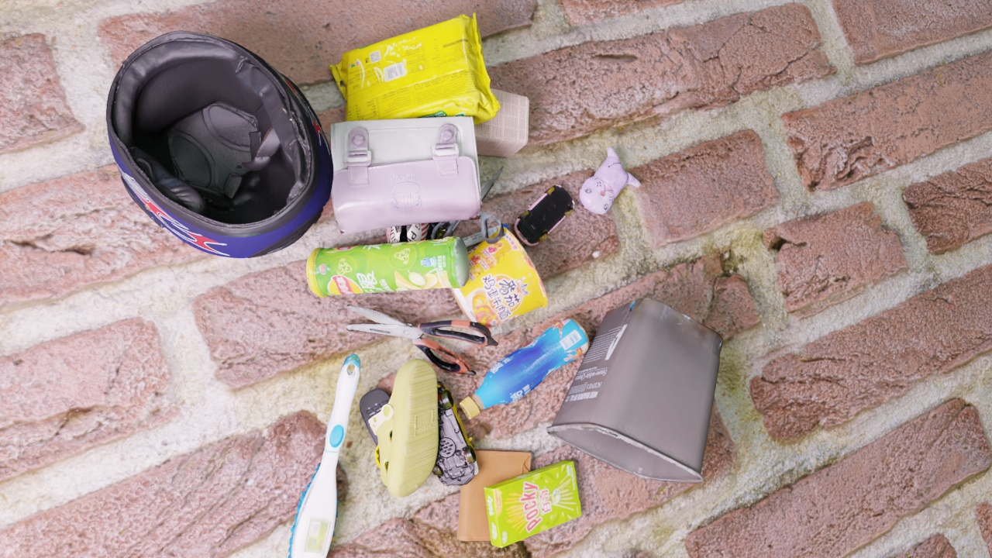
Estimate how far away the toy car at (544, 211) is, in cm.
113.4
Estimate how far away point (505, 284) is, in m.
0.994
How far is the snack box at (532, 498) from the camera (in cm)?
104.7
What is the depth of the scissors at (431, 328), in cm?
102.9
